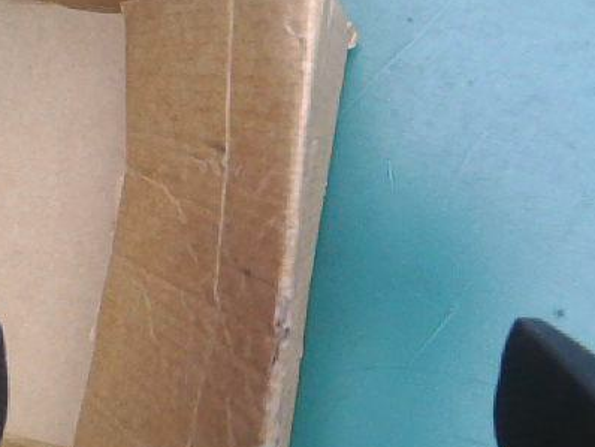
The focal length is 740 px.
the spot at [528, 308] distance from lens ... 0.27 meters.
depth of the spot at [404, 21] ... 0.27 meters.
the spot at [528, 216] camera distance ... 0.27 meters.
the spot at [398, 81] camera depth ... 0.27 meters.
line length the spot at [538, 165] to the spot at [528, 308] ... 0.05 meters.
